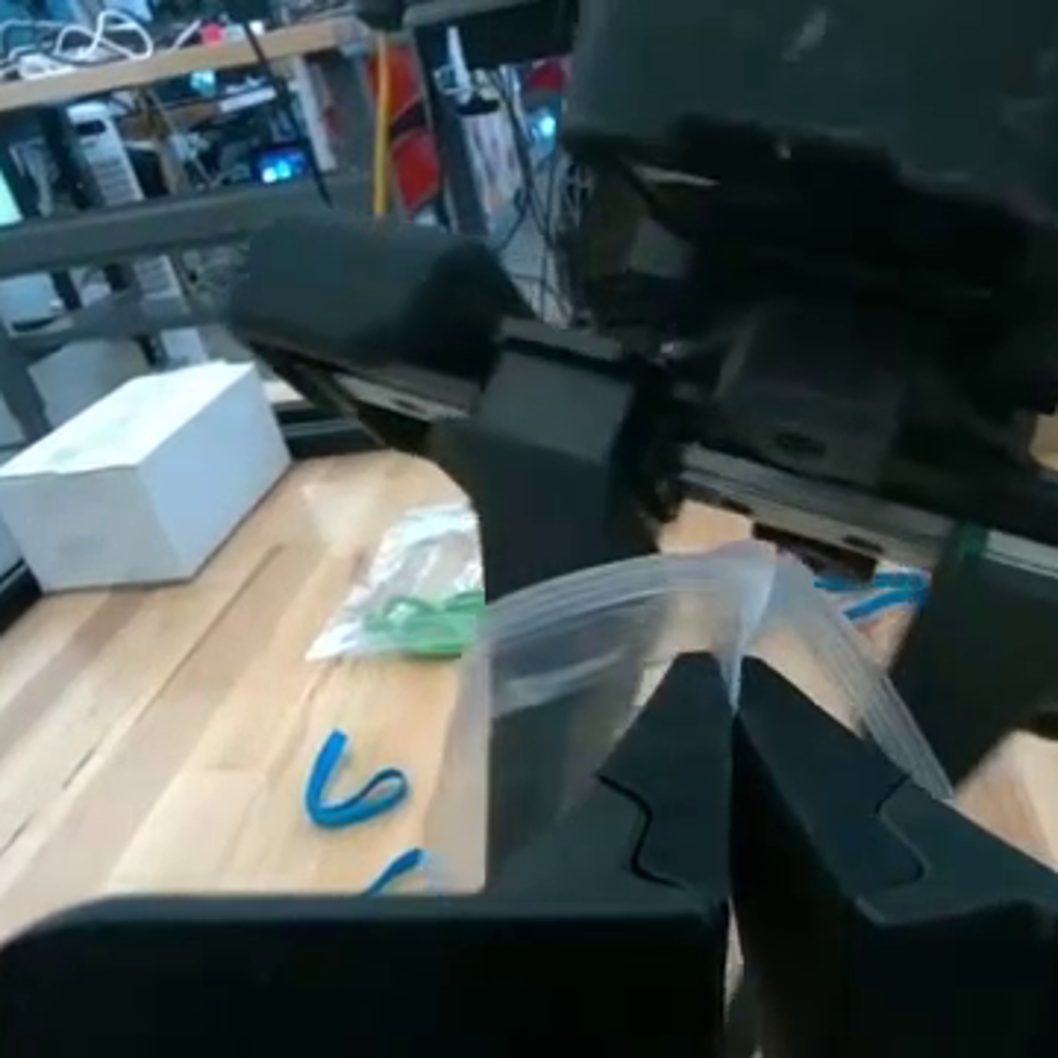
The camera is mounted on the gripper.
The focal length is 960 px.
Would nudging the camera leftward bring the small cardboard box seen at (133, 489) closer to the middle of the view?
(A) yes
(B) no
(A)
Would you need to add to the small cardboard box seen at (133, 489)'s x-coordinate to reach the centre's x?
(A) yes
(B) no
(A)
